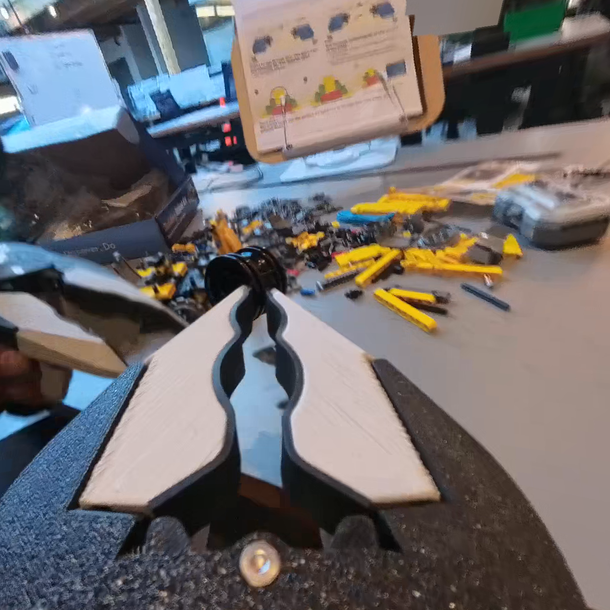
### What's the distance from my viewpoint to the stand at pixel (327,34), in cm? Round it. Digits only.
66

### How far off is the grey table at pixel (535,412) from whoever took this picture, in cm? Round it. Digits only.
22

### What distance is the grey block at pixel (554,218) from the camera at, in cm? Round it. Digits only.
35

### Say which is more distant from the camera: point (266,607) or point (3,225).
point (3,225)

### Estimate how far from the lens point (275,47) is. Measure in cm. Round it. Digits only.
67

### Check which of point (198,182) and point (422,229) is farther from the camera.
point (198,182)

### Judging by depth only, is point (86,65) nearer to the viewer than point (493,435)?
No

